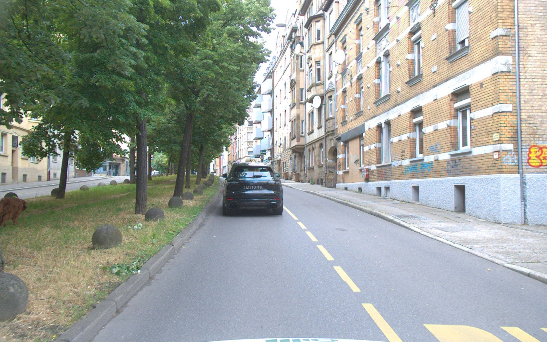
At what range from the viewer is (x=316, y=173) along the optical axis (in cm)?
4046

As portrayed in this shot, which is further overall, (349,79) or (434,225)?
(349,79)

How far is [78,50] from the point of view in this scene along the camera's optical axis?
11562mm

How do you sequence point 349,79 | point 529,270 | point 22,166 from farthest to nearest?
point 22,166 > point 349,79 > point 529,270

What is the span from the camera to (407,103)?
2001cm

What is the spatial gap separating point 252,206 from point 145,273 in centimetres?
762

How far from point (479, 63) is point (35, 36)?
1222cm

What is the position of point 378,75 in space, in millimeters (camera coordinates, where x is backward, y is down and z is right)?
(-24371, -4664, 5308)

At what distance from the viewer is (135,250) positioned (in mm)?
7614

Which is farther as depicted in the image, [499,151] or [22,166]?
[22,166]

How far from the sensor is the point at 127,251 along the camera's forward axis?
7.44m

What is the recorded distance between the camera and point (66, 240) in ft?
27.0

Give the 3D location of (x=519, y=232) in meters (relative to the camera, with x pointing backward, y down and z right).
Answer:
(-11.10, 1.48, 5.83)

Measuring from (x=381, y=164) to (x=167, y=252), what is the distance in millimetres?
17033

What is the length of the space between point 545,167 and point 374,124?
39.1 ft

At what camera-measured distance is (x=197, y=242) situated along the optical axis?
965cm

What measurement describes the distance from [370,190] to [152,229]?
17.3 m

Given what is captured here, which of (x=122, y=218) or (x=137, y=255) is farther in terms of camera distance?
(x=122, y=218)

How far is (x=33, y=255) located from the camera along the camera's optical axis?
722 cm

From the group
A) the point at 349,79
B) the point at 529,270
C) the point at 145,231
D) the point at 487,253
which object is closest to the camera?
the point at 529,270

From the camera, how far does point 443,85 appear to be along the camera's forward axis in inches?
658

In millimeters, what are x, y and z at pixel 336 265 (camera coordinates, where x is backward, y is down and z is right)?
(-7423, 1499, 936)

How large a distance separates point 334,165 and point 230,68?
17.5 metres
